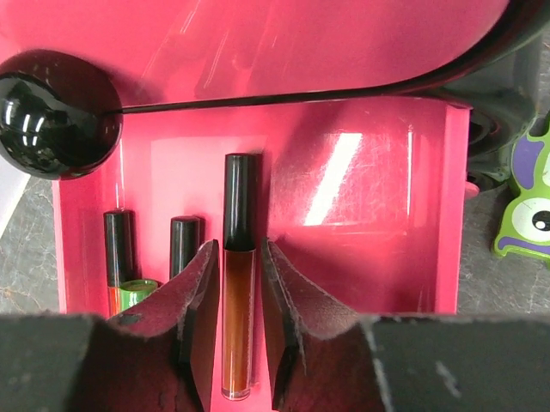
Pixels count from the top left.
Determine the physical width of the black cap near (118, 218).
-> 0.014 m
the green tube near (135, 289) or the pink tray near (360, 209) nearer to camera
A. the green tube B. the pink tray
-> B
How long do you think the black cap near (118, 218) is?
A. 0.071 m B. 0.038 m
-> B
The black cap near (118, 218) is how far from the camera?
A. 0.050 m B. 0.186 m C. 0.096 m D. 0.026 m
-> B
